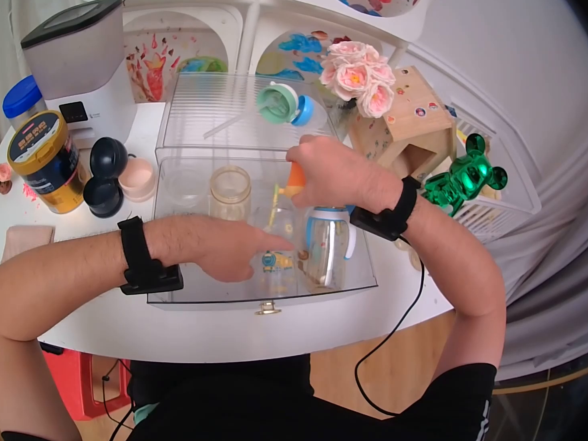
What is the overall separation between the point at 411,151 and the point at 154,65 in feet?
2.584

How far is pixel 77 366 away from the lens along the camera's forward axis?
0.379 meters

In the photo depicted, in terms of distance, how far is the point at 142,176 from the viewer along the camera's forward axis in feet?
1.280

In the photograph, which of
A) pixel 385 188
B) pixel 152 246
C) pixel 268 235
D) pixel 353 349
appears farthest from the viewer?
pixel 353 349

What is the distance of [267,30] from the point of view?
0.548 metres

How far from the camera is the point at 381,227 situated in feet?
0.932

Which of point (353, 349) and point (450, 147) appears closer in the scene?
point (450, 147)

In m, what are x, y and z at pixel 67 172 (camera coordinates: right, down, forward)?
(-0.386, -0.083, 0.282)

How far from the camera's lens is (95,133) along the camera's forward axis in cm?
35.5

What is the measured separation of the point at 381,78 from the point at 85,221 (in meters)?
0.655

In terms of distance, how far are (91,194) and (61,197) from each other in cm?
6.8

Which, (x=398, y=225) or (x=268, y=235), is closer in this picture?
(x=398, y=225)

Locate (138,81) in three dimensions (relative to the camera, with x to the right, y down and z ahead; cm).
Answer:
(-45.2, -42.5, 54.3)

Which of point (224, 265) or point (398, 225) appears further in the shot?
point (398, 225)

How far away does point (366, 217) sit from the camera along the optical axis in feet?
0.991

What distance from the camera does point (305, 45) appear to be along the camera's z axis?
0.619m

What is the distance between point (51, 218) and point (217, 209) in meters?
0.363

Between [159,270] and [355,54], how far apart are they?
47.2cm

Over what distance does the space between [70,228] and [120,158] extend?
195mm

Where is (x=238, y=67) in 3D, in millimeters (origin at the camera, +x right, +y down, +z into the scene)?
(-148, -454, 612)

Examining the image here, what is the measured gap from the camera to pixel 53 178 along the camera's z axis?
0.256m

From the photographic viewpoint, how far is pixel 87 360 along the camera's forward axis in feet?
1.400

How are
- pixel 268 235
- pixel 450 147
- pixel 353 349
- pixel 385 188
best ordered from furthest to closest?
pixel 353 349, pixel 450 147, pixel 268 235, pixel 385 188
